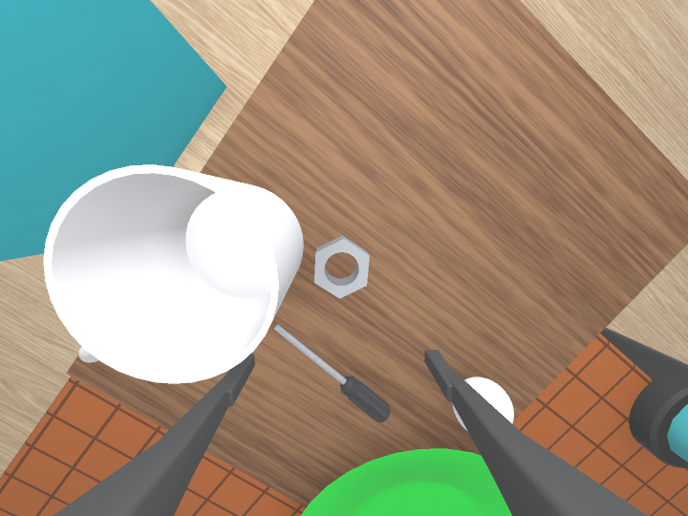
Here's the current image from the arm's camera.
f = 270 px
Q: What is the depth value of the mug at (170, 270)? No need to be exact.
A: about 0.18 metres
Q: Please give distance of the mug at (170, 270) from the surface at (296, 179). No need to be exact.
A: about 0.11 metres
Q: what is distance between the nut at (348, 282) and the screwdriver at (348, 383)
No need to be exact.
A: about 0.09 metres
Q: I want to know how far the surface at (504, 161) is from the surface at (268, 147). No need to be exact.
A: about 0.18 metres
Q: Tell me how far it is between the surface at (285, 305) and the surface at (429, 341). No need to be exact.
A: about 0.13 metres
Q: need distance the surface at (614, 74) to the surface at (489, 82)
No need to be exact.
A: about 1.01 metres
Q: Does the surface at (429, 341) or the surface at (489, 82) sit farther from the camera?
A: the surface at (429, 341)
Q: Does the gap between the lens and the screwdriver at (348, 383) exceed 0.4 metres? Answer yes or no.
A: no
